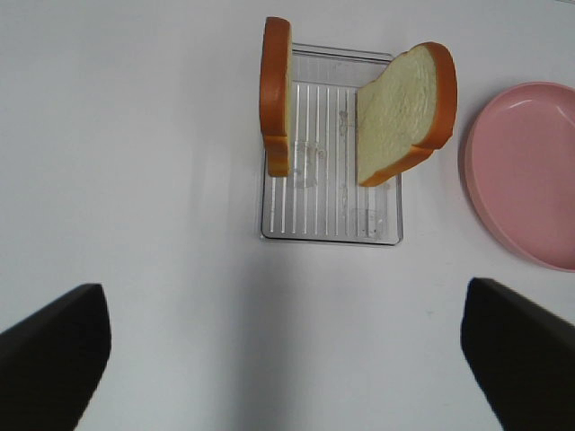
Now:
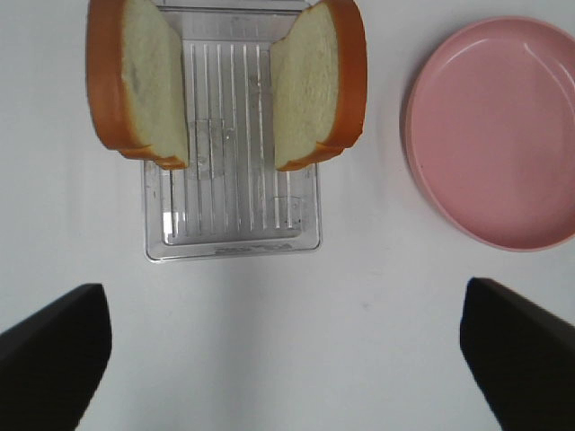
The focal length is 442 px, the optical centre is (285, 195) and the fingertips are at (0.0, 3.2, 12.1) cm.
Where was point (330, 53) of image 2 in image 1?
[427, 77]
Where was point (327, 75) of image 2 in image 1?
[424, 93]
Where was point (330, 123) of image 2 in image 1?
[427, 127]
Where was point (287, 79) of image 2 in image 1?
[377, 108]
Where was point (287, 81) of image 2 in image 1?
[378, 109]
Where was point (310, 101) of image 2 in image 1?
[405, 116]
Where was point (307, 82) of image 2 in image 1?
[402, 103]
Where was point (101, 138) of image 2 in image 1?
[262, 120]
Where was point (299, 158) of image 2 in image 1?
[388, 165]
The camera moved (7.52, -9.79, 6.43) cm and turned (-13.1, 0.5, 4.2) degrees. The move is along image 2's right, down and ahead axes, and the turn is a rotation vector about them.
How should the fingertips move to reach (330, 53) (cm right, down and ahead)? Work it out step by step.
In image 1: (427, 77)
Lens distortion: small
With the camera's turn undone = (427, 77) rotated by (13.1, -0.5, -4.2) degrees = (423, -51)
Shift in y = -51 − 53 = -104 px
Pixels from centre = -51 − 195 = -246 px
Depth = (focal length × move down − pixels from centre × move ahead) ÷ shift = (442 × (-9.79) − (-246) × 6.43) ÷ (-104) = (-4327.18 − (-1581.78)) ÷ (-104) = -2745.4 ÷ (-104) = 26.4 cm
Right of the camera = (x − centre x) × depth ÷ focal length = (330 − 285) × 26.4 ÷ 442 = 2.7 cm
Down from the camera = (y − centre y) × depth ÷ focal length = (53 − 195) × 26.4 ÷ 442 = -8.5 cm
From the fingertips = (right, down, depth) − fingertips = (2.7, -8.5, 26.4) − (0.0, 3.2, 12.1) = (2.7, -11.7, 14.3) cm
Would the fingertips close on that exact spot? no
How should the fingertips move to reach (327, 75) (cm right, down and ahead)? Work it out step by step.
In image 1: (424, 93)
Lens distortion: small
With the camera's turn undone = (424, 93) rotated by (13.1, -0.5, -4.2) degrees = (419, -32)
Shift in y = -32 − 75 = -107 px
Pixels from centre = -32 − 195 = -227 px
Depth = (focal length × move down − pixels from centre × move ahead) ÷ shift = (442 × (-9.79) − (-227) × 6.43) ÷ (-107) = (-4327.18 − (-1459.61)) ÷ (-107) = -2867.57 ÷ (-107) = 26.8 cm
Right of the camera = (x − centre x) × depth ÷ focal length = (327 − 285) × 26.8 ÷ 442 = 2.5 cm
Down from the camera = (y − centre y) × depth ÷ focal length = (75 − 195) × 26.8 ÷ 442 = -7.3 cm
From the fingertips = (right, down, depth) − fingertips = (2.5, -7.3, 26.8) − (0.0, 3.2, 12.1) = (2.5, -10.5, 14.7) cm
Would the fingertips close on that exact spot? no
